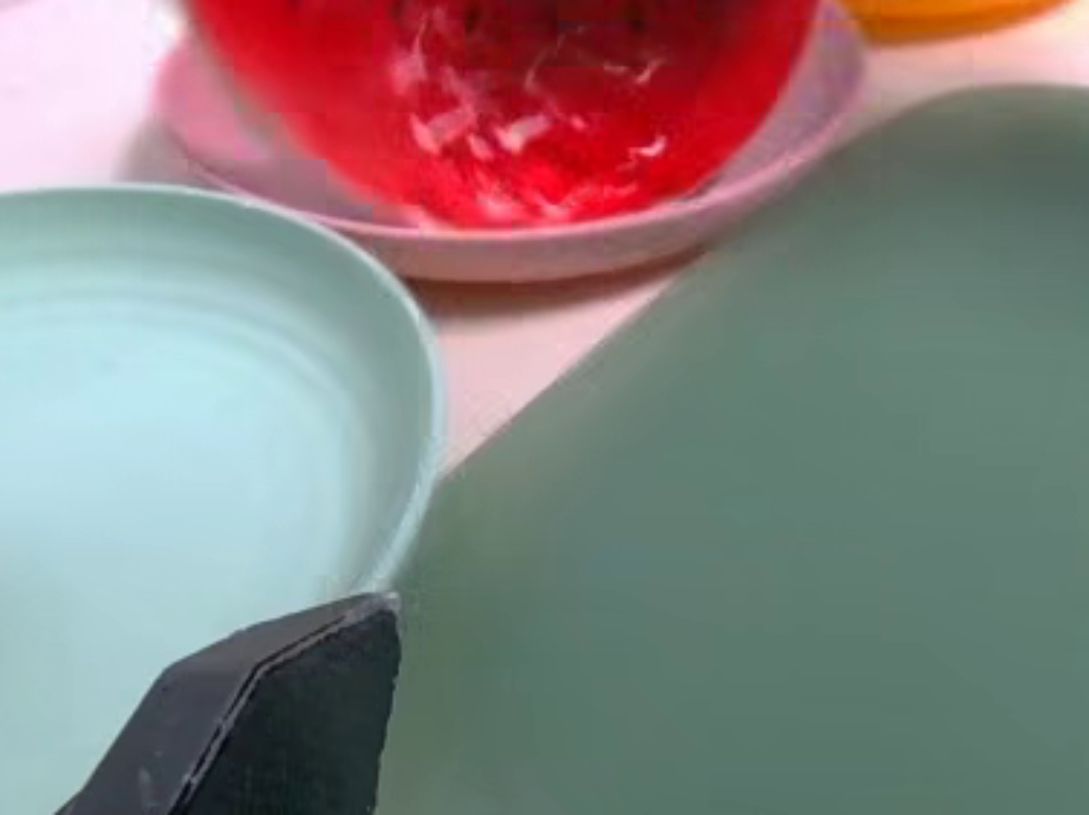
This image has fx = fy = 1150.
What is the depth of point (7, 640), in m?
0.191
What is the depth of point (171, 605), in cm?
19.5
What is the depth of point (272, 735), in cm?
7.5
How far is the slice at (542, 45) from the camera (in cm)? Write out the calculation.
Actual span ≈ 14.4 cm
Edge pixels: (210, 49), (805, 43)
Apparent span = √((805 − 210)² + (49 − 43)²) = 595 px
Distance from the camera = focal length × actual span ÷ apparent span = 1150 × 14.4 ÷ 595 = 27.8 cm
